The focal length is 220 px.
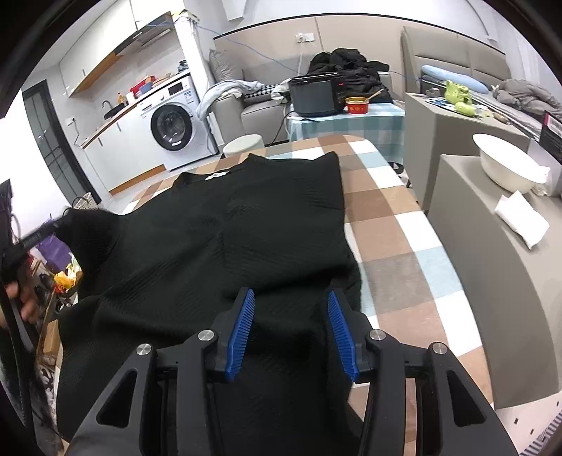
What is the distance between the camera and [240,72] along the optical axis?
1730 mm

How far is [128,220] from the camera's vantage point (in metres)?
0.424

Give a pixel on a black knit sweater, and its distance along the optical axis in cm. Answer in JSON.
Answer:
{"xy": [246, 228], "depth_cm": 30.5}

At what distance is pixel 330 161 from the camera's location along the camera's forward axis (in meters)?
0.374

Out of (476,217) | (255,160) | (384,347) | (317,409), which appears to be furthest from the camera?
(255,160)

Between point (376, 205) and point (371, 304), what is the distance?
6.55 inches

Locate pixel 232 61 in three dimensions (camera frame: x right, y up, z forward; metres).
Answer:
(-0.605, 1.866, 1.581)

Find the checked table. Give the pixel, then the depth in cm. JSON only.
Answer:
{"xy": [397, 225], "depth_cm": 28.1}

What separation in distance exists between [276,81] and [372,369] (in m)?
2.645

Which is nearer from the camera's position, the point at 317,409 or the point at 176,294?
the point at 317,409

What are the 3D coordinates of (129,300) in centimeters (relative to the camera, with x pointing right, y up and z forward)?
(-23.8, -8.5, 24.6)

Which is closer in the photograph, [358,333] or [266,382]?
[358,333]

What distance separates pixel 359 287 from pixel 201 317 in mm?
175

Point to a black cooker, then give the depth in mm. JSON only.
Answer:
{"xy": [316, 95], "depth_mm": 894}

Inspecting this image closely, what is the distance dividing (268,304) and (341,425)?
0.480 feet

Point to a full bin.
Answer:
(67,277)

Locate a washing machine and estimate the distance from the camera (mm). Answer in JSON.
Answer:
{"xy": [172, 133], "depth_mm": 1808}

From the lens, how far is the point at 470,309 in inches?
6.89

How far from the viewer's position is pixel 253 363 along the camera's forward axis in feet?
0.603

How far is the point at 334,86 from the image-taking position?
0.852 meters

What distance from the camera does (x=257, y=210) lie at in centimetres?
32.8

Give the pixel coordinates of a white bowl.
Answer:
(506, 168)

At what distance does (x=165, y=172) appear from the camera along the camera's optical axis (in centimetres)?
224.1
